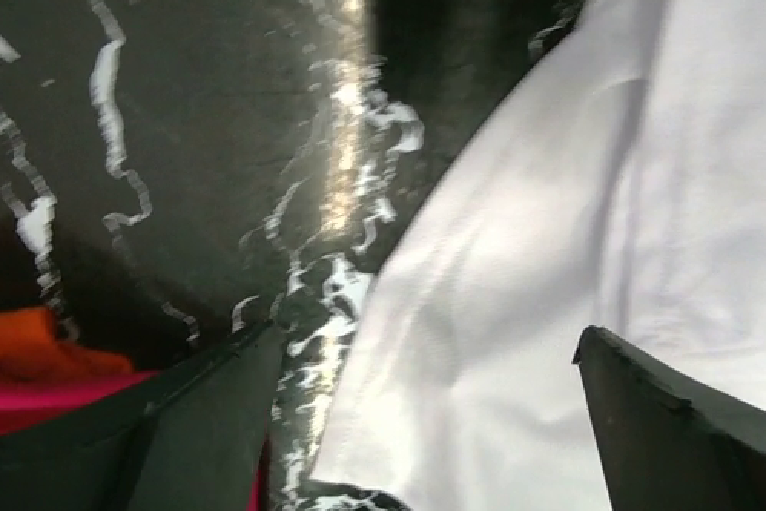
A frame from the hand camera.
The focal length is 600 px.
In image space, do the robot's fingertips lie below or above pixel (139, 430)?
above
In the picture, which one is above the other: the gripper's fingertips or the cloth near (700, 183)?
the cloth near (700, 183)
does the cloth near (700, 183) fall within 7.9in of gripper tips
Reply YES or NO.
YES
